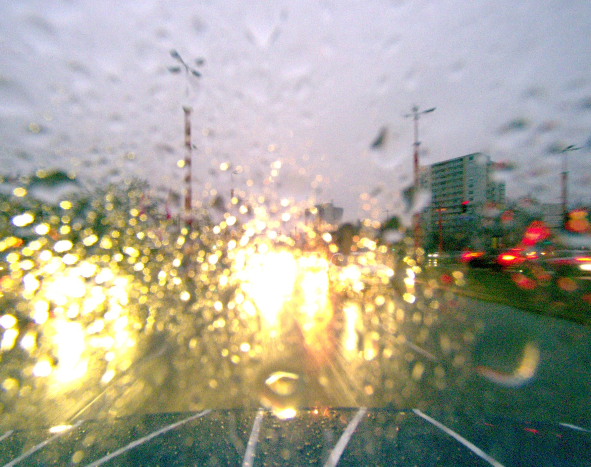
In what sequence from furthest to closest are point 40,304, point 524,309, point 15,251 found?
point 15,251 > point 40,304 > point 524,309

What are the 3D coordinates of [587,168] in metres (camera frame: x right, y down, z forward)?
(27.46, -5.98, 32.73)

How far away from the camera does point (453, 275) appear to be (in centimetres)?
1833

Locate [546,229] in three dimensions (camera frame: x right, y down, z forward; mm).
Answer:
(25240, -299, 34076)

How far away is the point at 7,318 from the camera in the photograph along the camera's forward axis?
740 centimetres

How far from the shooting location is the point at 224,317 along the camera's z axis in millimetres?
7611

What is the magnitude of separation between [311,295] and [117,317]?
6867mm

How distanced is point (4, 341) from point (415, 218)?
89.1 ft

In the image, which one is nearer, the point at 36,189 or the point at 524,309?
the point at 524,309

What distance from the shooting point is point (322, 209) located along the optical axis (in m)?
72.0

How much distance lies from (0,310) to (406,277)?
17500 millimetres

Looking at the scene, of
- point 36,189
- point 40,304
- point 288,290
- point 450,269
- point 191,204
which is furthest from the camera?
point 36,189

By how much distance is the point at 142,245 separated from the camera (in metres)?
60.8

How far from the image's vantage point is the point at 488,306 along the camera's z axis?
8768mm

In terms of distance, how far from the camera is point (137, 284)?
613 inches

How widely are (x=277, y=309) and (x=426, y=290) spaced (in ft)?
22.1

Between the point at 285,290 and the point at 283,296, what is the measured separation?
168 cm

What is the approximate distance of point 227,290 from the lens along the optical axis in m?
13.2

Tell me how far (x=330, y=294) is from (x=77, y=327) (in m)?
8.72

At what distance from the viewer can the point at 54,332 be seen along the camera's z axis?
609 cm

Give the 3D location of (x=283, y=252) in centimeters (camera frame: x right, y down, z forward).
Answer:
(-237, 322, 5052)

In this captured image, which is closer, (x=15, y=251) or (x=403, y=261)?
(x=403, y=261)

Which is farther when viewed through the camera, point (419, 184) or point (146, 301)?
point (419, 184)
